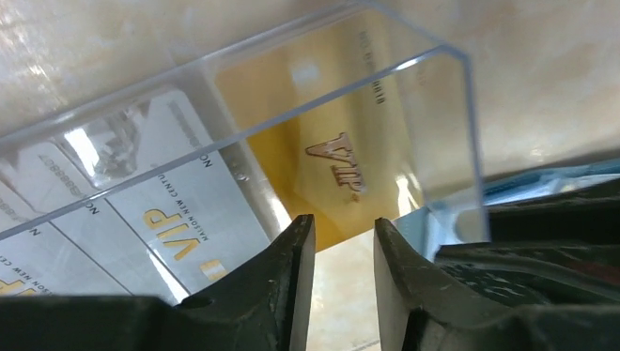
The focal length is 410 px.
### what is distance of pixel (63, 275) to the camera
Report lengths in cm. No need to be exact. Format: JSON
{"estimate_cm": 16}

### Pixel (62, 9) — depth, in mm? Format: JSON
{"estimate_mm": 121}

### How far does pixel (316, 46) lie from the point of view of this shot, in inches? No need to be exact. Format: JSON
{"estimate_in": 5}

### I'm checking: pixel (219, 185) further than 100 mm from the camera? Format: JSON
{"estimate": true}

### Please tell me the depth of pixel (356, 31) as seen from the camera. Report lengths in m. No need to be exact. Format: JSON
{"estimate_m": 0.14}

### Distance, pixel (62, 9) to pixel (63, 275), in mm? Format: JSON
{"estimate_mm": 96}

